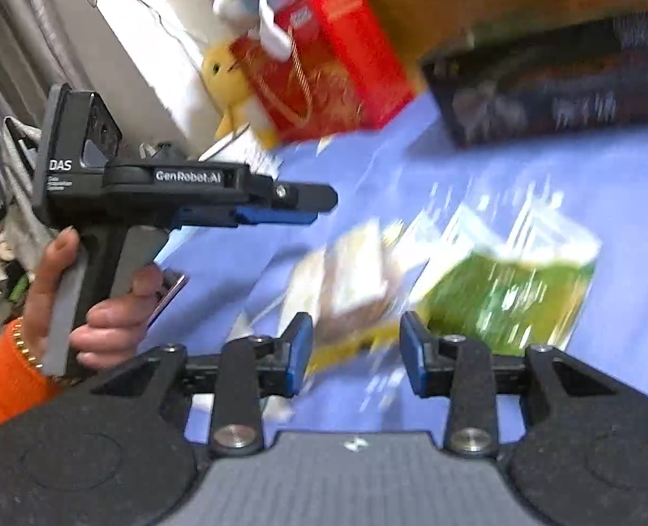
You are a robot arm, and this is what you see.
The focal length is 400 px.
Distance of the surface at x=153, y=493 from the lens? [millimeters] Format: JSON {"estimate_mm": 45}
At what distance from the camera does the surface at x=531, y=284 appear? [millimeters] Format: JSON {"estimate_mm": 163}
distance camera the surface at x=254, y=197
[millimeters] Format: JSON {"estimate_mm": 210}
